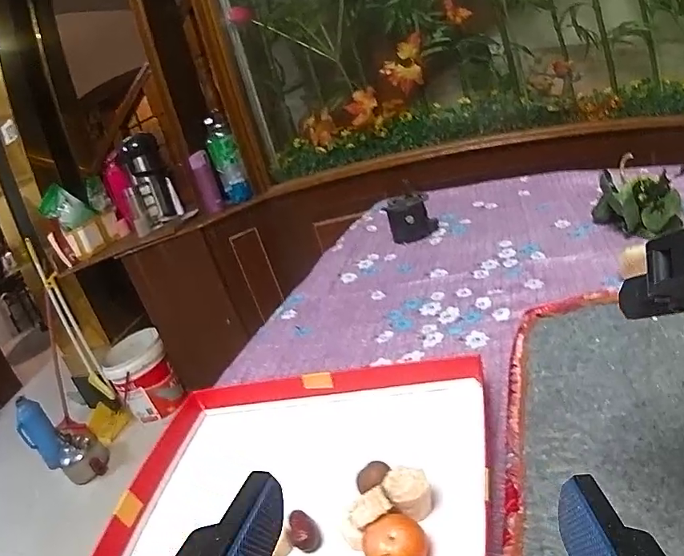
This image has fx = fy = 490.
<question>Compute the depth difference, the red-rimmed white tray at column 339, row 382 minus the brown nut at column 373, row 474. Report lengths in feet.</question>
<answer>0.4</answer>
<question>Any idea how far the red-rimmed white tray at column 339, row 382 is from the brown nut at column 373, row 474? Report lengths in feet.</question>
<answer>0.4</answer>
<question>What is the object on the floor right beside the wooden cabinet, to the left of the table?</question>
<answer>It is a white and red plastic bucket.</answer>
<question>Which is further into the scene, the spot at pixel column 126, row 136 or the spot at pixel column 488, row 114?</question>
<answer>spot at pixel column 126, row 136</answer>
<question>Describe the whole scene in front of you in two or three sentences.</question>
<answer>You are looking over a table with a purple floral cloth, where a shallow white box with a red rim holds a few small food-like items, including something round and orange, beside a grey mat with a red patterned edge. To the left, a wooden ledge is crowded with bottles and flasks, with cleaning things and a bucket on the floor below. Behind the table, a curved display is filled with greenery and orange flowers.</answer>
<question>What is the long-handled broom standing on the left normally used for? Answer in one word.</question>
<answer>Sweeping</answer>
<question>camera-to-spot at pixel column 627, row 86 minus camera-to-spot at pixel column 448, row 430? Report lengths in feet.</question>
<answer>3.2</answer>
